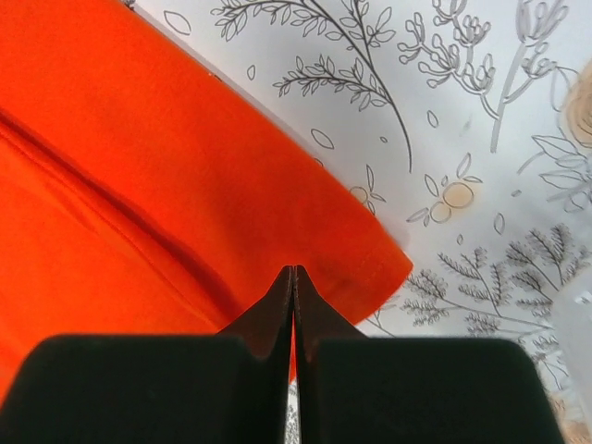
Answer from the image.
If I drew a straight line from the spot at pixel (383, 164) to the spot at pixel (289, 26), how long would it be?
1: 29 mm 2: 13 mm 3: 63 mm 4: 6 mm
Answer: 3
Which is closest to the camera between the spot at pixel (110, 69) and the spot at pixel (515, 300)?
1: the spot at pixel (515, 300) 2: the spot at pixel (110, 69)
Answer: 2
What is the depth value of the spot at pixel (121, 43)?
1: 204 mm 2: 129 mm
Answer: 2
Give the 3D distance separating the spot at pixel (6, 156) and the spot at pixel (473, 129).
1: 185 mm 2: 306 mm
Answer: 1
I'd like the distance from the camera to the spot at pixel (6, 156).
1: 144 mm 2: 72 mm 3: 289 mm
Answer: 1
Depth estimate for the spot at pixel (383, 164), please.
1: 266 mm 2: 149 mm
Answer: 2
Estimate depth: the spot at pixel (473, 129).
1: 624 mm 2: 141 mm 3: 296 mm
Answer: 2
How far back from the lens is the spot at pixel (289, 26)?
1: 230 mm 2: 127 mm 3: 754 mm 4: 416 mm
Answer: 2
